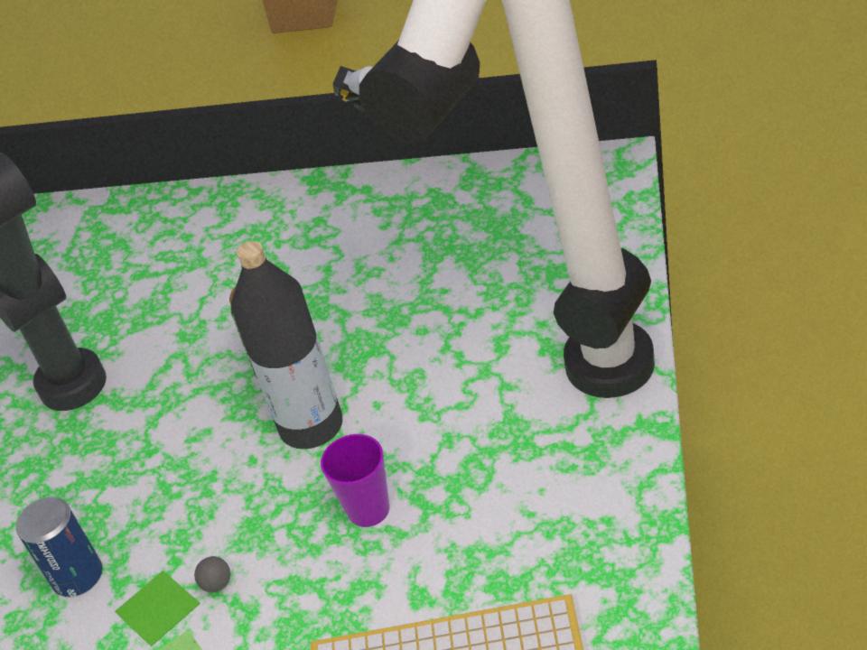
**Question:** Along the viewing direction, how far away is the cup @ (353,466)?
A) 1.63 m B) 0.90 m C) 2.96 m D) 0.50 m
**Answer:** A) 1.63 m

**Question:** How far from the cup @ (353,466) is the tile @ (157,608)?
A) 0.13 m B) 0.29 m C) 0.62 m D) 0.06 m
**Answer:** B) 0.29 m

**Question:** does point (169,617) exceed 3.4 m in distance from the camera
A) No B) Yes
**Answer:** A) No

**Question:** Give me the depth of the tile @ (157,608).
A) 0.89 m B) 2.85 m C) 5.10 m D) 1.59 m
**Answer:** D) 1.59 m

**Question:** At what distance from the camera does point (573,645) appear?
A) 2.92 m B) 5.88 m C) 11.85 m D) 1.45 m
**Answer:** D) 1.45 m

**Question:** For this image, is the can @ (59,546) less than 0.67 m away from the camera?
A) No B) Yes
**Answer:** A) No

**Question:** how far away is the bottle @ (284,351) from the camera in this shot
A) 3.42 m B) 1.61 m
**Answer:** B) 1.61 m

